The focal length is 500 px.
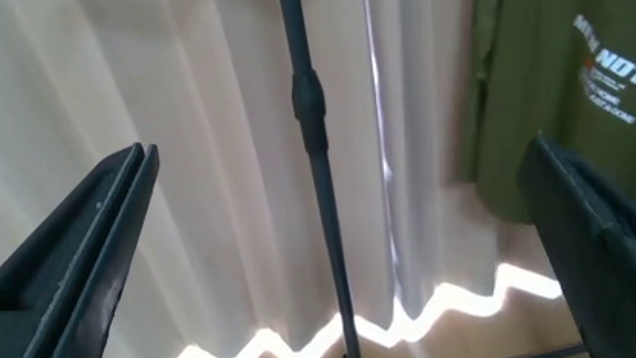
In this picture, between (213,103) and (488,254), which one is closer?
(213,103)

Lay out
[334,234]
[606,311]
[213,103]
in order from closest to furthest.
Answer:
[606,311] < [334,234] < [213,103]

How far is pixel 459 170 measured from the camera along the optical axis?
95.1cm

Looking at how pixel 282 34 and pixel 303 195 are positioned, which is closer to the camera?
pixel 282 34

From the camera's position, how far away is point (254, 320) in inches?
43.40

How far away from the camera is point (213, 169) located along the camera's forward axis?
0.847 meters

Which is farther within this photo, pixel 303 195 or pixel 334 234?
pixel 303 195

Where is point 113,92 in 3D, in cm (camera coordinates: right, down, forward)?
(-30.4, -12.9, 73.3)

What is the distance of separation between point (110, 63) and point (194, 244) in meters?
0.376

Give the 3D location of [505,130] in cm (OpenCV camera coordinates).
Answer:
(31.4, -8.2, 85.4)

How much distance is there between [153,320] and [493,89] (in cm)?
80.5

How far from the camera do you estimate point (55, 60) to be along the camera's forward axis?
69.4 centimetres

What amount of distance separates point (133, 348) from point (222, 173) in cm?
50.0

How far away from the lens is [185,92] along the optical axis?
0.754 metres

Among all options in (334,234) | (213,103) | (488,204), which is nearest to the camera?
(334,234)

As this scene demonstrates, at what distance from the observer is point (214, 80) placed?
748 mm

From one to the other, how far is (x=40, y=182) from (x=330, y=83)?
1.645 ft

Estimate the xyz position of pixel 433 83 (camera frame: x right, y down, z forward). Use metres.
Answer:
(0.186, -0.156, 0.819)

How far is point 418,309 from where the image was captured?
46.12 inches

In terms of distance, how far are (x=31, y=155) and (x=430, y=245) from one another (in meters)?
0.768

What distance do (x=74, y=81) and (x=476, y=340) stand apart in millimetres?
1021

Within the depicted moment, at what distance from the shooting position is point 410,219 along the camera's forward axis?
998mm

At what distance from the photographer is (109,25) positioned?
2.205 feet
